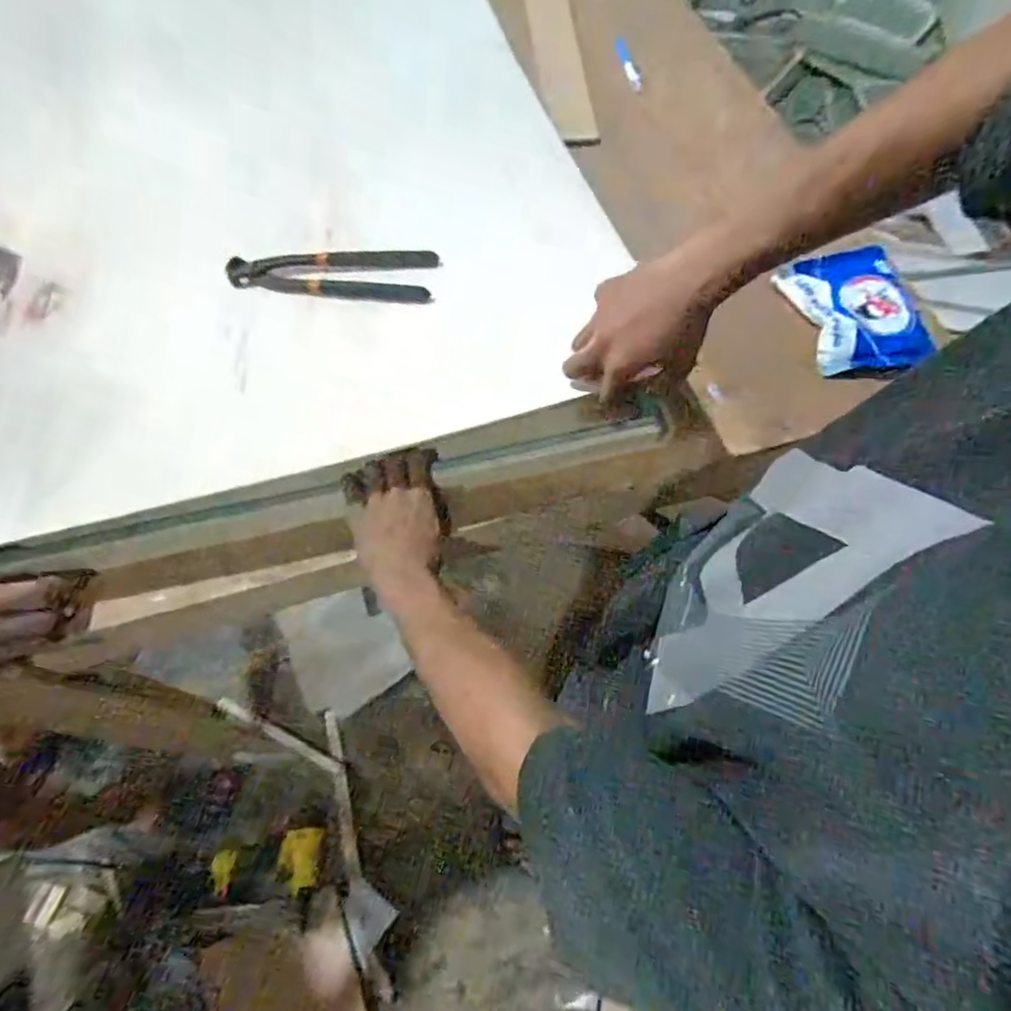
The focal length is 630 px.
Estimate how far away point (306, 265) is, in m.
0.656
